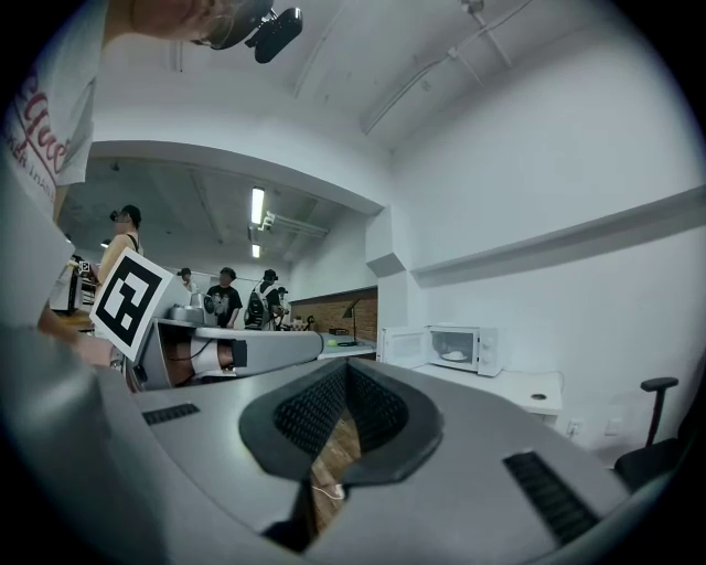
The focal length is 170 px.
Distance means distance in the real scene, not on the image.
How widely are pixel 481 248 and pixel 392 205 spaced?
3.064 feet

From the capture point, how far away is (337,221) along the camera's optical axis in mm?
3361

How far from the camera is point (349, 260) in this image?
2.65 m

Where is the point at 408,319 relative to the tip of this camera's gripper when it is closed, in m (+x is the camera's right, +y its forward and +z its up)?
(0.497, 1.268, -0.304)

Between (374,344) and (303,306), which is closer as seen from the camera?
(374,344)

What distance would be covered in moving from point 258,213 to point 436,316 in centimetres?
348.8

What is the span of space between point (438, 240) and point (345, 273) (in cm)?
164.5

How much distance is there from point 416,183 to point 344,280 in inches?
67.65

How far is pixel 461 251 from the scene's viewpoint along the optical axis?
1067 mm

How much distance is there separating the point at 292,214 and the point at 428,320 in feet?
12.05

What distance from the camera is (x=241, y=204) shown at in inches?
134.24

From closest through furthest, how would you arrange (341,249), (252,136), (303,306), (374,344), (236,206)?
(252,136) → (374,344) → (341,249) → (236,206) → (303,306)

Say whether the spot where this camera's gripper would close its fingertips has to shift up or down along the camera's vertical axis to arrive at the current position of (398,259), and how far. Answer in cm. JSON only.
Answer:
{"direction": "up", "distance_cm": 21.8}

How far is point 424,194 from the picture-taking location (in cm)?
142.7

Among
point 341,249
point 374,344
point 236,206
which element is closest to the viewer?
point 374,344

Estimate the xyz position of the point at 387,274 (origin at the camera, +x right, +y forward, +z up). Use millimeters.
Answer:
(367, 1687, 41)

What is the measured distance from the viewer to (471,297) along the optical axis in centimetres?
109.7

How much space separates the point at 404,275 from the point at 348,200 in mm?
910

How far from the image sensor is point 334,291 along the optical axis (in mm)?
2912

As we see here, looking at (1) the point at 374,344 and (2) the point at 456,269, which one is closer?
(2) the point at 456,269

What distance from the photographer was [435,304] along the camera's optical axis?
1.37 meters

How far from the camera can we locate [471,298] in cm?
109.7

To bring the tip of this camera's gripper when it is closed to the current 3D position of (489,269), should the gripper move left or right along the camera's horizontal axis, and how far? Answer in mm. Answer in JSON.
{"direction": "right", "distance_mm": 1000}

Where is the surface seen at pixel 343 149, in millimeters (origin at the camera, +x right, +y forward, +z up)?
(-88, 1490, 1348)

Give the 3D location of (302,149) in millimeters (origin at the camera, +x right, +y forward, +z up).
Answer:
(-436, 1231, 1142)

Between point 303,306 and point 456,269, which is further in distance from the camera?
point 303,306

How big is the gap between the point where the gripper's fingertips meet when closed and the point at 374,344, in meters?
1.87
